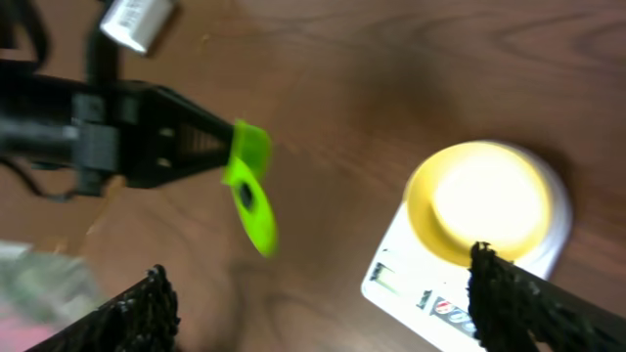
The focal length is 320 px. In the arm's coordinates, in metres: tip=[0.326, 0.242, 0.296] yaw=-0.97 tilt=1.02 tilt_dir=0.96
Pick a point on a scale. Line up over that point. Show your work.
Scale: at (414, 285)
Where the gripper would land: (454, 329)
Error right in the picture ≈ -0.030 m
Error up in the picture ≈ 0.043 m
Picture right, in the arm's axes = (cos(yaw), sin(yaw)) = (cos(-0.97), sin(-0.97)) = (0.565, -0.825)
Picture up, in the arm's axes = (-sin(yaw), cos(yaw)) = (0.825, 0.565)
Move = error right × picture right + error up × picture up = -0.030 × (0.565, -0.825) + 0.043 × (0.825, 0.565) = (0.019, 0.049) m
New position = tip + move = (0.326, 0.242) + (0.019, 0.049) = (0.345, 0.291) m
Distance to move = √(0.019² + 0.049²) = 0.053 m
Lined up before the move (within 0.02 m)? 0.053 ≥ 0.02, so no
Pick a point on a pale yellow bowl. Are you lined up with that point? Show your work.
Pale yellow bowl: at (476, 194)
Where the gripper would land: (454, 329)
Error right in the picture ≈ 0.051 m
Error up in the picture ≈ 0.121 m
Picture right, in the arm's axes = (cos(yaw), sin(yaw)) = (cos(-0.97), sin(-0.97)) = (0.565, -0.825)
Picture up, in the arm's axes = (-sin(yaw), cos(yaw)) = (0.825, 0.565)
Move = error right × picture right + error up × picture up = 0.051 × (0.565, -0.825) + 0.121 × (0.825, 0.565) = (0.129, 0.026) m
New position = tip + move = (0.326, 0.242) + (0.129, 0.026) = (0.455, 0.268) m
Distance to move = √(0.129² + 0.026²) = 0.132 m
Lined up (within 0.02 m)? 0.132 ≥ 0.02, so no
